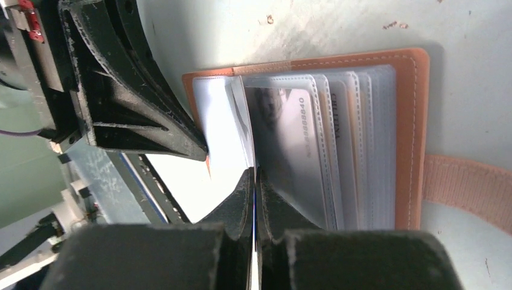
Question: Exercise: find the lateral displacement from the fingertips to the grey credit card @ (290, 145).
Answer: 1.8 centimetres to the right.

